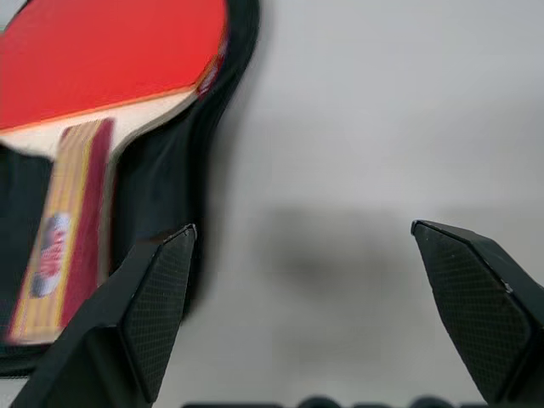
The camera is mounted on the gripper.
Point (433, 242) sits 9 cm from the camera.
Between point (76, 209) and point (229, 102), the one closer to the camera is point (76, 209).
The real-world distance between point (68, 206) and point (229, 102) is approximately 10 cm.
